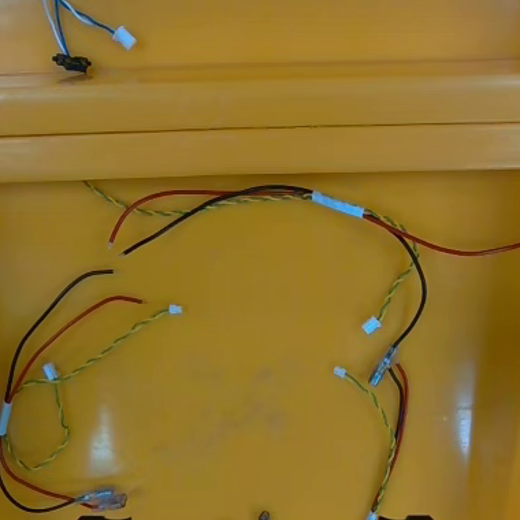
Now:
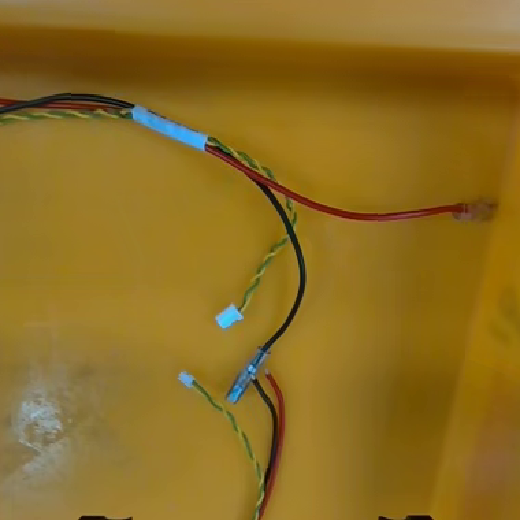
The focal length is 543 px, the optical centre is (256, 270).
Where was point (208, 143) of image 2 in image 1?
[365, 212]
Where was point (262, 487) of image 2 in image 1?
[393, 448]
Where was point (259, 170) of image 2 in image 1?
[397, 227]
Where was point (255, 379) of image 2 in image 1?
[389, 368]
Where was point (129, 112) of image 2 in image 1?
[309, 196]
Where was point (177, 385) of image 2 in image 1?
[333, 376]
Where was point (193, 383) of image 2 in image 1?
[345, 374]
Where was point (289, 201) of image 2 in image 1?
[415, 245]
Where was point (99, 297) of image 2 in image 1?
[279, 318]
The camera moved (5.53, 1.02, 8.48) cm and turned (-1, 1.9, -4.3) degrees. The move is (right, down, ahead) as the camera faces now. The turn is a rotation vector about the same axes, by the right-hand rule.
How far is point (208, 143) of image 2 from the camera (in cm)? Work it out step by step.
Match in image 1: (365, 212)
Lens distortion: small
Corrected for the turn = (365, 212) rotated by (1, -1.9, 4.3) degrees = (351, 210)
Disparity in x = 351 - 208 = 143 px
Pixels from centre = 351 - 256 = 95 px
Depth = (focal length · move right - pixels from centre · move ahead) / disparity = (543 · 5.53 - 95 · 8.48) / 143 = (3002.79 - 805.6) / 143 = 2197.19 / 143 = 15.4 cm
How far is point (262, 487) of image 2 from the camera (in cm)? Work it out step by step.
Match in image 1: (393, 448)
Lens distortion: small
Corrected for the turn = (393, 448) rotated by (1, -1.9, 4.3) degrees = (360, 445)
Disparity in x = 360 - 262 = 98 px
Pixels from centre = 360 - 256 = 104 px
Depth = (focal length · move right - pixels from centre · move ahead) / disparity = (543 · 5.53 - 104 · 8.48) / 98 = (3002.79 - 881.92) / 98 = 2120.87 / 98 = 21.6 cm
